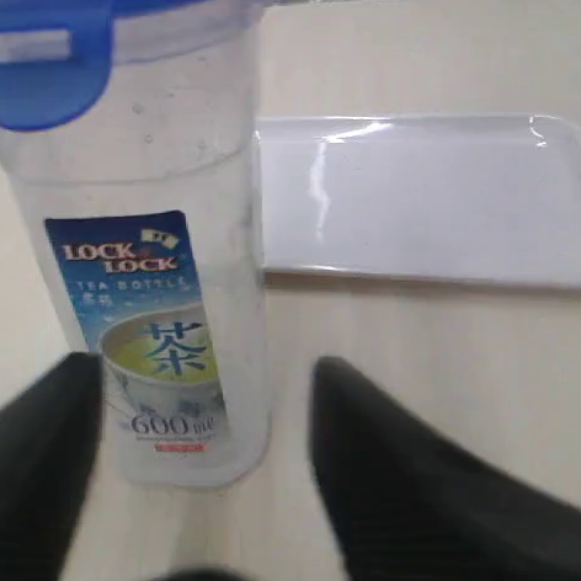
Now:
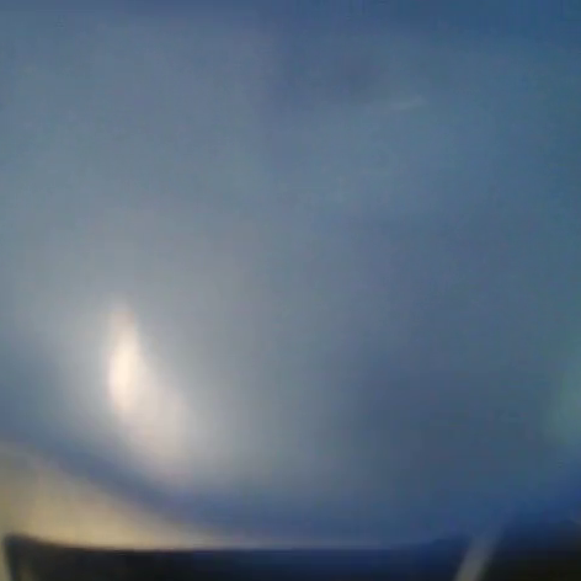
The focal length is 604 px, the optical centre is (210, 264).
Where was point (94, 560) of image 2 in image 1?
on the gripper
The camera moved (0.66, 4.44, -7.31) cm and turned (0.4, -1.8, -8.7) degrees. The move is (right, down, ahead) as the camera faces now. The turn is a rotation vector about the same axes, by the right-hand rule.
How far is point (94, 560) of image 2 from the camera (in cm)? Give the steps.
Match in image 1: it moves with the camera, so can't triangulate
Estimated depth ≈ 5.1 cm
